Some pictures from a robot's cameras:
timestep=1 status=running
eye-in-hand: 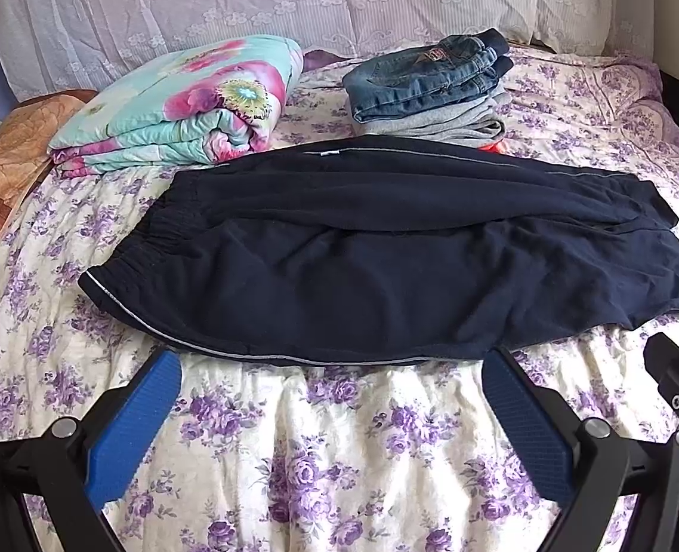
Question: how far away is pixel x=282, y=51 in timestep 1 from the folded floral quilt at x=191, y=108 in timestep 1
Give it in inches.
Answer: 12.3 inches

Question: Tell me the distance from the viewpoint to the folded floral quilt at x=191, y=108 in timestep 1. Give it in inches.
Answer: 18.9 inches

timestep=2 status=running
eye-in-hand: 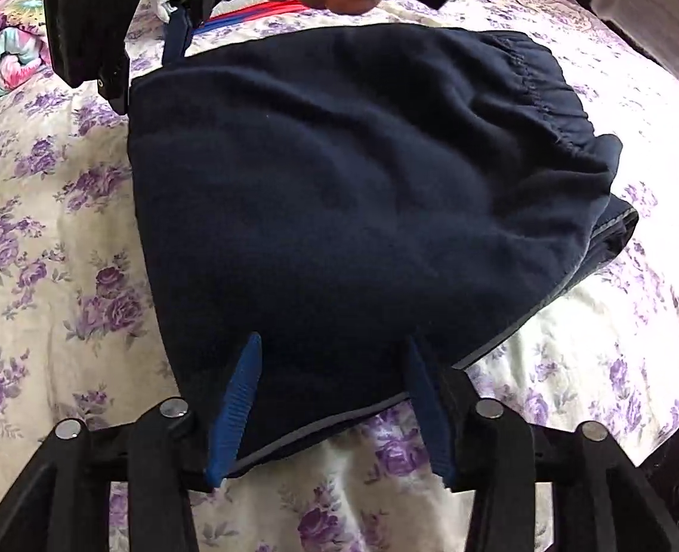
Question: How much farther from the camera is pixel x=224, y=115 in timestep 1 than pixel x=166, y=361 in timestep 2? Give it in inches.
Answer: 13.2 inches

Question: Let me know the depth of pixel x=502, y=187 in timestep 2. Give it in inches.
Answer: 6.3 inches

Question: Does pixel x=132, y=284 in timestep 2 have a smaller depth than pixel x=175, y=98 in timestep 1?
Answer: Yes

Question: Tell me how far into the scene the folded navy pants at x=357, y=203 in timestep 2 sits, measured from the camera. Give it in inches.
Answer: 5.9 inches

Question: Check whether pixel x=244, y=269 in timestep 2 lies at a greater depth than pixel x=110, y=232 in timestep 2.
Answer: No

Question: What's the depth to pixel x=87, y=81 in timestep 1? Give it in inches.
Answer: 29.0 inches

